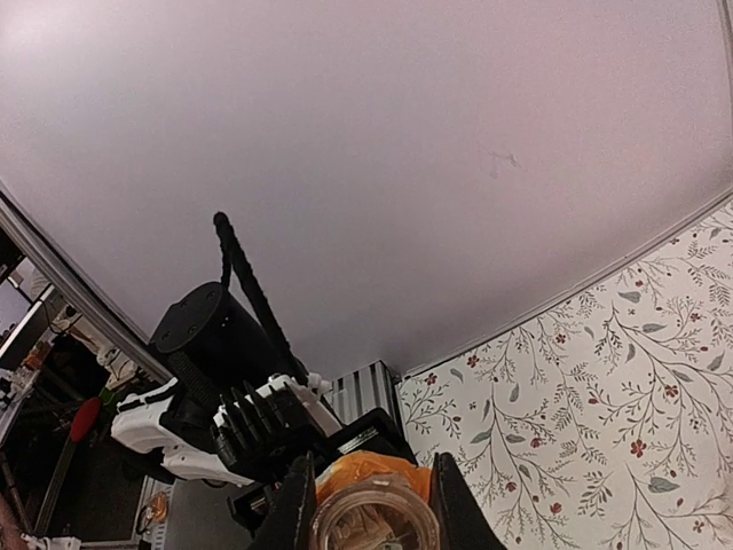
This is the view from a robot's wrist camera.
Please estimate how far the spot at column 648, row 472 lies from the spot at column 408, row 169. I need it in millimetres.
roughly 421 millimetres

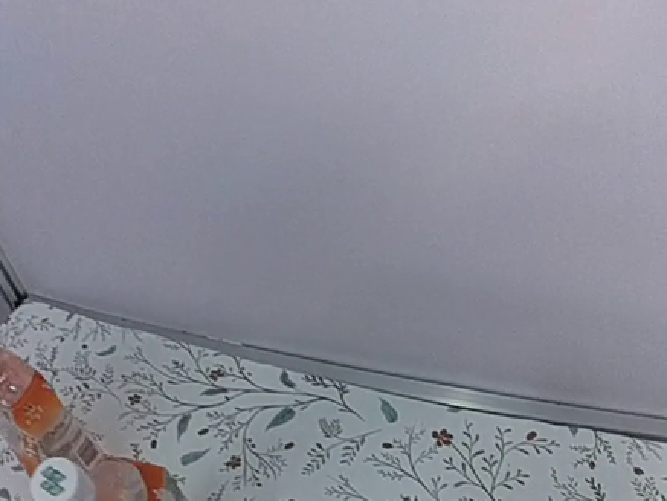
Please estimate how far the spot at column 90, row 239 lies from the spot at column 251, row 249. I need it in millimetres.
roughly 219 millimetres

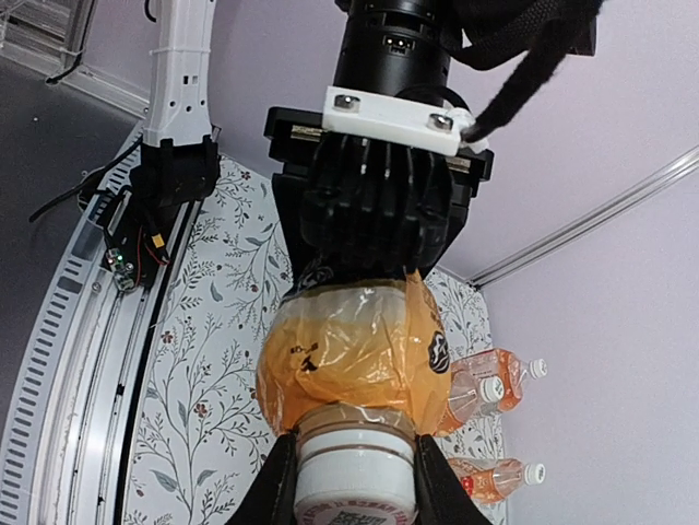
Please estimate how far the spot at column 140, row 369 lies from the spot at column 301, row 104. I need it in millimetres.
roughly 445 millimetres

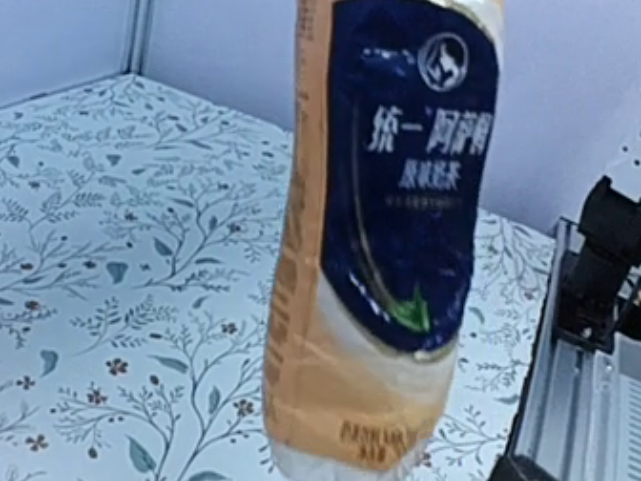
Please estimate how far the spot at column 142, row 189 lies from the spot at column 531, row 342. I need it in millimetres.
roughly 435 millimetres

